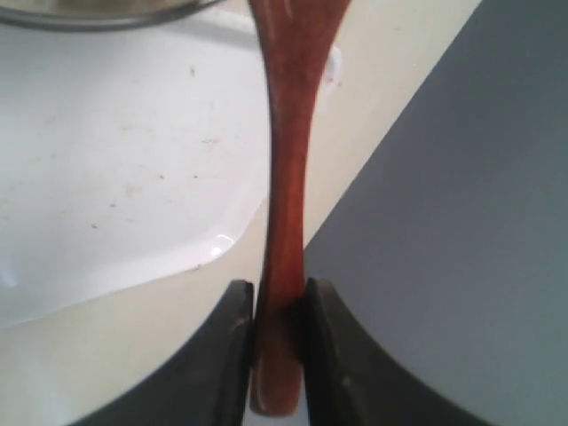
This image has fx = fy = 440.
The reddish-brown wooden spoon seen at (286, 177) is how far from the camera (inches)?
3.6 inches
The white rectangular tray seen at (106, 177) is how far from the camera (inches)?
8.4 inches
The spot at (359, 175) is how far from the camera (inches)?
17.6 inches
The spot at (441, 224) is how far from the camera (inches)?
16.8 inches
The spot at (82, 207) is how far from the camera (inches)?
8.6 inches
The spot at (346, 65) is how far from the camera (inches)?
11.3 inches
